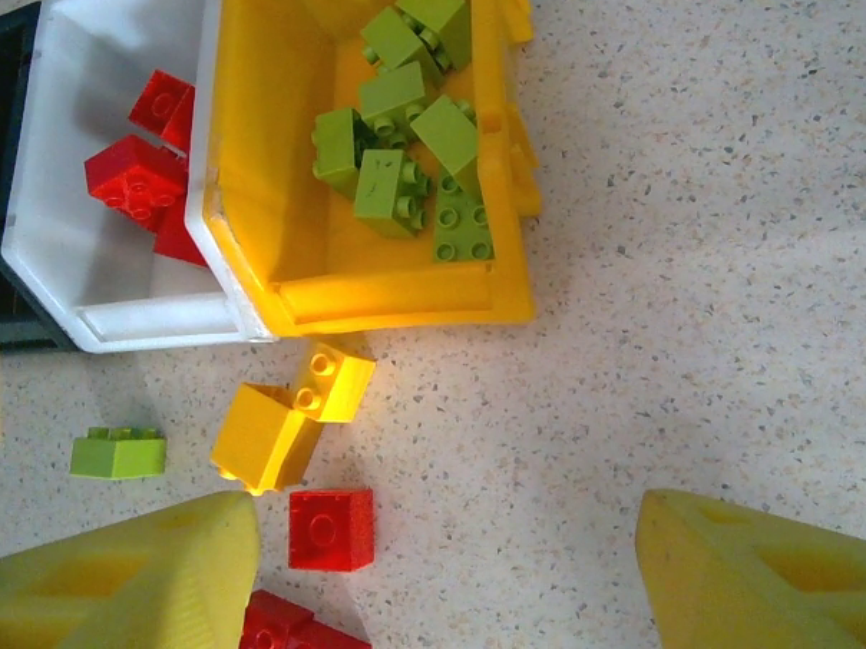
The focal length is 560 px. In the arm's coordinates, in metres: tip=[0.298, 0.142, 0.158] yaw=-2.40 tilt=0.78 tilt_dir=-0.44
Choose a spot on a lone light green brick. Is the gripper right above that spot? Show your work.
Lone light green brick: at (118, 453)
Spot straight below the gripper: (573, 478)
Offset right in the image ≈ -0.216 m
Offset up in the image ≈ 0.012 m
Image right, in the arm's axes = (cos(yaw), sin(yaw)) = (cos(-2.40), sin(-2.40)) = (-0.737, -0.675)
Image up, in the arm's axes = (-sin(yaw), cos(yaw)) = (0.675, -0.737)
Move = offset right × image right + offset up × image up = -0.216 × (-0.737, -0.675) + 0.012 × (0.675, -0.737) = (0.167, 0.137) m
New position = tip + move = (0.298, 0.142) + (0.167, 0.137) = (0.465, 0.279) m
Distance to move = √(0.167² + 0.137²) = 0.216 m
Lined up (within 0.02 m)? 0.216 ≥ 0.02, so no
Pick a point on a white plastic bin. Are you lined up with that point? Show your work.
White plastic bin: at (149, 323)
Spot straight below the gripper: (573, 478)
Offset right in the image ≈ -0.192 m
Offset up in the image ≈ 0.073 m
Image right, in the arm's axes = (cos(yaw), sin(yaw)) = (cos(-2.40), sin(-2.40)) = (-0.737, -0.675)
Image up, in the arm's axes = (-sin(yaw), cos(yaw)) = (0.675, -0.737)
Move = offset right × image right + offset up × image up = -0.192 × (-0.737, -0.675) + 0.073 × (0.675, -0.737) = (0.191, 0.076) m
New position = tip + move = (0.298, 0.142) + (0.191, 0.076) = (0.489, 0.218) m
Distance to move = √(0.191² + 0.076²) = 0.206 m
Lined up (within 0.02 m)? 0.206 ≥ 0.02, so no
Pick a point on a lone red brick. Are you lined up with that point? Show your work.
Lone red brick: at (331, 529)
Spot straight below the gripper: (573, 478)
Offset right in the image ≈ -0.097 m
Offset up in the image ≈ -0.021 m
Image right, in the arm's axes = (cos(yaw), sin(yaw)) = (cos(-2.40), sin(-2.40)) = (-0.737, -0.675)
Image up, in the arm's axes = (-sin(yaw), cos(yaw)) = (0.675, -0.737)
Move = offset right × image right + offset up × image up = -0.097 × (-0.737, -0.675) + (-0.021) × (0.675, -0.737) = (0.057, 0.081) m
New position = tip + move = (0.298, 0.142) + (0.057, 0.081) = (0.355, 0.223) m
Distance to move = √(0.057² + 0.081²) = 0.099 m
Lined up (within 0.02 m)? 0.099 ≥ 0.02, so no
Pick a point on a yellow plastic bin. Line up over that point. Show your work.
Yellow plastic bin: at (393, 294)
Spot straight below the gripper: (573, 478)
Offset right in the image ≈ -0.060 m
Offset up in the image ≈ 0.072 m
Image right, in the arm's axes = (cos(yaw), sin(yaw)) = (cos(-2.40), sin(-2.40)) = (-0.737, -0.675)
Image up, in the arm's axes = (-sin(yaw), cos(yaw)) = (0.675, -0.737)
Move = offset right × image right + offset up × image up = -0.060 × (-0.737, -0.675) + 0.072 × (0.675, -0.737) = (0.093, -0.013) m
New position = tip + move = (0.298, 0.142) + (0.093, -0.013) = (0.391, 0.129) m
Distance to move = √(0.093² + (-0.013)²) = 0.094 m
Lined up already (within 0.02 m)? 0.094 ≥ 0.02, so no
